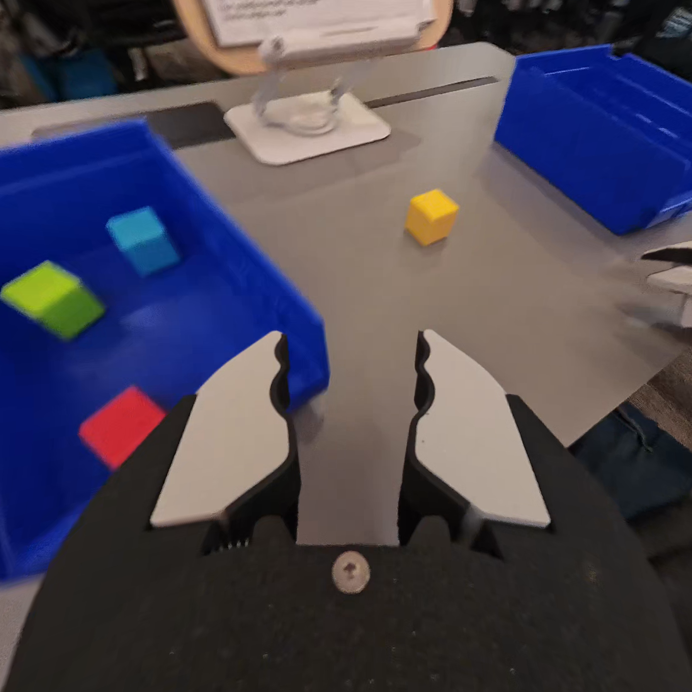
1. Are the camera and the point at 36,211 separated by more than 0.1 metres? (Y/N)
Y
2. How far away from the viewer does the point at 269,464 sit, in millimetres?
I'd estimate 70 millimetres.
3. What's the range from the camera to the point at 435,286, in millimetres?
Depth: 352 millimetres.
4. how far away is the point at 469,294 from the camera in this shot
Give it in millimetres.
Looks like 348 millimetres.
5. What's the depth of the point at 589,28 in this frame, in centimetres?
Depth: 288.3 centimetres.
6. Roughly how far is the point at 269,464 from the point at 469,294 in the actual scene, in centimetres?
About 33.1 centimetres.
